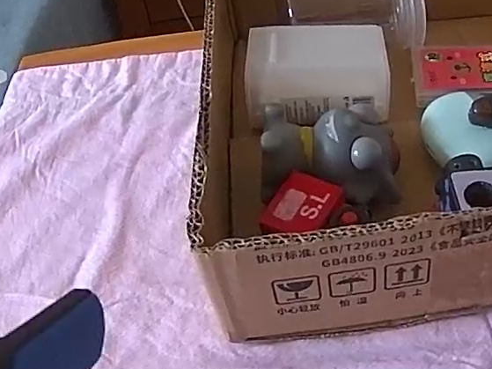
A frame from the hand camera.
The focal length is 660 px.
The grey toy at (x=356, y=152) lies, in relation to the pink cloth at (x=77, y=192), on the right side of it in the image.
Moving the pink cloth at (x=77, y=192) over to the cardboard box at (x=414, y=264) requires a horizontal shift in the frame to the right.
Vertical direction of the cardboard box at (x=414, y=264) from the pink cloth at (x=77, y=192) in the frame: down
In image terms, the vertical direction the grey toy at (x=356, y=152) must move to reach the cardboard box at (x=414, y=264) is down.
